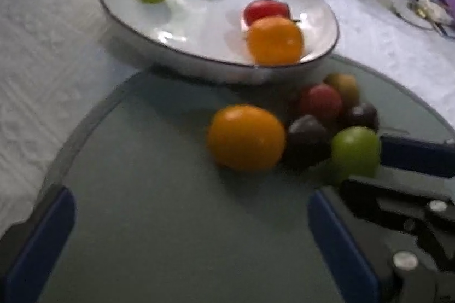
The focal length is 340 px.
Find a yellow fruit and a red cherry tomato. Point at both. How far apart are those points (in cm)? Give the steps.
Yellow fruit: at (244, 138), depth ~ 14.8 cm
Red cherry tomato: at (262, 7), depth ~ 22.2 cm
Difference in the image plane ~ 8.6 cm
Depth difference = 22.2 - 14.8 = 7.4 cm
Total distance = sqrt(difference in the image plane**2 + depth difference**2) = sqrt(8.6**2 + 7.4**2) = 11.3 cm
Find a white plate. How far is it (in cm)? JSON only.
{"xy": [192, 32], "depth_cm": 23.4}
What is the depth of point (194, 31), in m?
0.235
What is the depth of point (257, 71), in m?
0.174
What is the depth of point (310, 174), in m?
0.171
